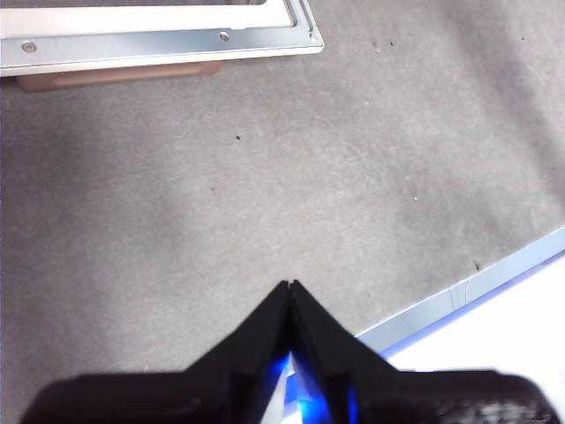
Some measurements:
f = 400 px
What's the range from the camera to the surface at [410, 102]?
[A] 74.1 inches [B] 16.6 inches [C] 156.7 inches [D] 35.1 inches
[B] 16.6 inches
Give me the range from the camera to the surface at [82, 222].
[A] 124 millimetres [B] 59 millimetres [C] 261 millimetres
[C] 261 millimetres
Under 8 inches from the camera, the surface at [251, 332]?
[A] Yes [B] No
[A] Yes
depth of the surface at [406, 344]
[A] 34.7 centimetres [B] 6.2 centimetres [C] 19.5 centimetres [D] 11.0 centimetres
[A] 34.7 centimetres
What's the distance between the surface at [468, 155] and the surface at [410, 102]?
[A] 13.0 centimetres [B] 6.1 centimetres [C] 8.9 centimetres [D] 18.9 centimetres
[C] 8.9 centimetres
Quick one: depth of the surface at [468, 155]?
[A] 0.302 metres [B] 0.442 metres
[B] 0.442 metres
